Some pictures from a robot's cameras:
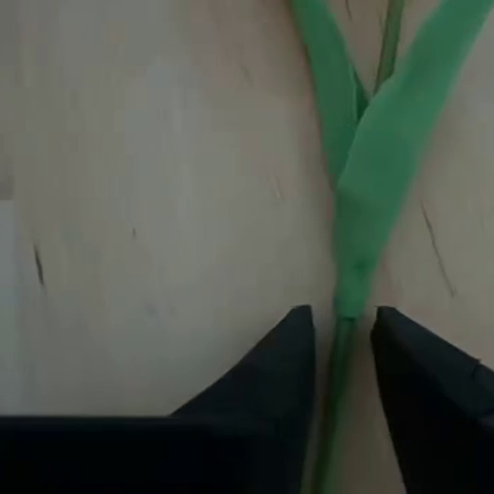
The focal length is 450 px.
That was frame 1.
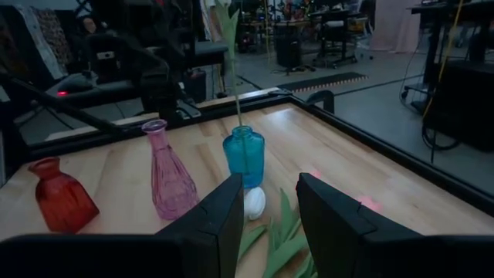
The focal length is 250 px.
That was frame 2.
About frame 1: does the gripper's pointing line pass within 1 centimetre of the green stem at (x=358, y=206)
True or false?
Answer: false
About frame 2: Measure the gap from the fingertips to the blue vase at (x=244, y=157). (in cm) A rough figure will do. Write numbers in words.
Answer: twenty-eight centimetres
